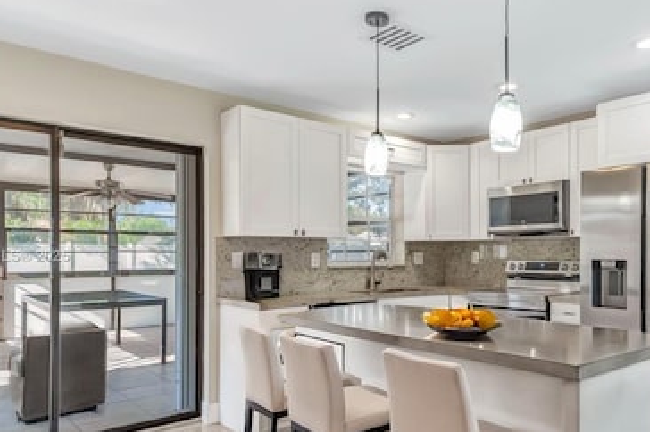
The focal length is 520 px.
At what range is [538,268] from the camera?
450 centimetres

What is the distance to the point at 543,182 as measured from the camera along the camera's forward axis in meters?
4.31

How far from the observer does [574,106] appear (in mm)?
4115

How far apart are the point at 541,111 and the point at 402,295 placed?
2.02 meters

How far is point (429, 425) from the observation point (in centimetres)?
161

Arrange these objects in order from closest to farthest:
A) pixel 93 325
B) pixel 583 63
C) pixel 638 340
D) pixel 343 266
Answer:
1. pixel 638 340
2. pixel 583 63
3. pixel 93 325
4. pixel 343 266

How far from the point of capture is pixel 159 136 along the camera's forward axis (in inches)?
157

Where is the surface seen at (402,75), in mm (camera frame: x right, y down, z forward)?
(566, -976, 3657)

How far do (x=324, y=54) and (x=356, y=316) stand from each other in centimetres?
167

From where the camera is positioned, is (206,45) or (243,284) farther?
(243,284)

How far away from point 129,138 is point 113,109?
22 cm

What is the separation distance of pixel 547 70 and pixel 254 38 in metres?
1.90

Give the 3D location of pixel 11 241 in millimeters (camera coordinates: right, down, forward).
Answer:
(-1942, 185, 3664)

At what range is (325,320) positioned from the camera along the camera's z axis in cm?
263

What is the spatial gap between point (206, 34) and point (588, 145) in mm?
2934

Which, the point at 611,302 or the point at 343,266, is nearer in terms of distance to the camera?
the point at 611,302

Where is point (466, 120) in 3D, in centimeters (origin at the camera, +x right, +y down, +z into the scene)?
(134, -89, 473)

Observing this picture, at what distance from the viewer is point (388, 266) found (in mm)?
5288

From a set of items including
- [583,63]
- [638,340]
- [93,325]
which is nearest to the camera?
[638,340]

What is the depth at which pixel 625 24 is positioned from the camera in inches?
104

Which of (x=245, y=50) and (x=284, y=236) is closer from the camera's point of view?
(x=245, y=50)

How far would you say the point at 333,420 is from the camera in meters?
2.01

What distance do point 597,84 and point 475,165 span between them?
5.28ft
